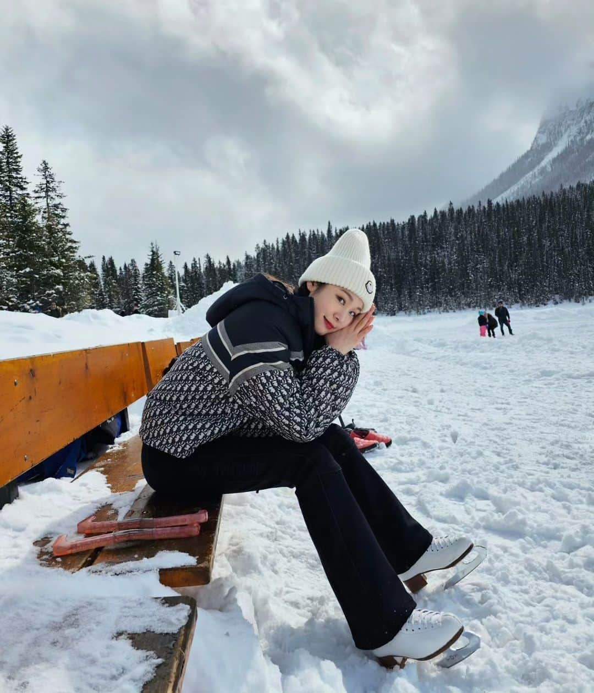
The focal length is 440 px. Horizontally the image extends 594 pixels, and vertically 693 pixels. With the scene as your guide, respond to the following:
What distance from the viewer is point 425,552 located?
77.8 inches

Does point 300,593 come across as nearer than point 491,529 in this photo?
Yes

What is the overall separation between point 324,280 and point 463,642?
1.64 m

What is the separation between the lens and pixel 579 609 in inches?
73.0

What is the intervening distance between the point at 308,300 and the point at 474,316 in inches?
2081

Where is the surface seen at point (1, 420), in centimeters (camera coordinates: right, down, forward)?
(-110, 28, 164)

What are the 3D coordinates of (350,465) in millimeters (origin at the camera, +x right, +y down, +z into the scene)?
(244, 544, 2021)

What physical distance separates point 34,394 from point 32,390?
4 cm

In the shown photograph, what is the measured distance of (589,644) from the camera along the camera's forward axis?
1.66m

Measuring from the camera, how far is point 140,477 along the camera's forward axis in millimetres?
2381

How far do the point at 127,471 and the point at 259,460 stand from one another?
3.37 ft

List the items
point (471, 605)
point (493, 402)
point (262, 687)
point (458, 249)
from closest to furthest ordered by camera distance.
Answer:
1. point (262, 687)
2. point (471, 605)
3. point (493, 402)
4. point (458, 249)

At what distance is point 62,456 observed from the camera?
2.94m

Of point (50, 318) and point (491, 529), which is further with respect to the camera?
point (50, 318)

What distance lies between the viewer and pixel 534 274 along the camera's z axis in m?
70.8

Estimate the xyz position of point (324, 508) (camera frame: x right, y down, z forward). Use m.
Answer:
(0.10, 0.62, 1.68)

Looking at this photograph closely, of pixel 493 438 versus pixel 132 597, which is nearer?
pixel 132 597

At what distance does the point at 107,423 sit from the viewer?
355 cm

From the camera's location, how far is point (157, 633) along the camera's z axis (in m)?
1.19

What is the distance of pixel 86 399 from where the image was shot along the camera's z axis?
2541 mm

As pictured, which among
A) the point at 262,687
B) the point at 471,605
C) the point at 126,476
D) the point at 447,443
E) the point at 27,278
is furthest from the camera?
the point at 27,278

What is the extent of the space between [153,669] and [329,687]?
62 cm

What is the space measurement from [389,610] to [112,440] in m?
2.75
